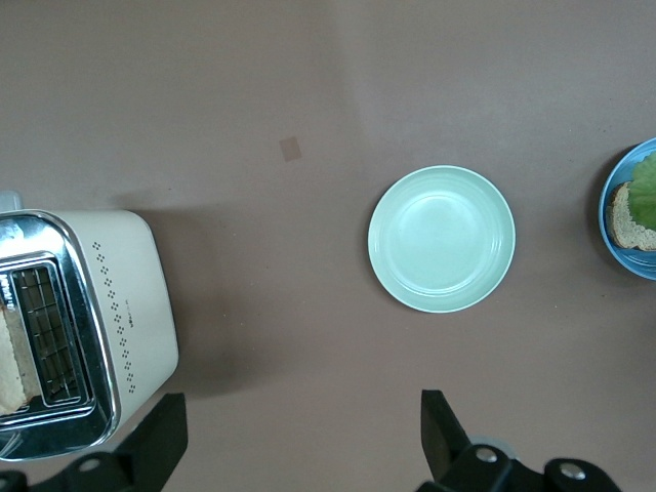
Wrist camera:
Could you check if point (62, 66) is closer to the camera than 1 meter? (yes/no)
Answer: yes
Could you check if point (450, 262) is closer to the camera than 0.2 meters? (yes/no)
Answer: no
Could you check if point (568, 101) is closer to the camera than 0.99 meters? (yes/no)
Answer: yes
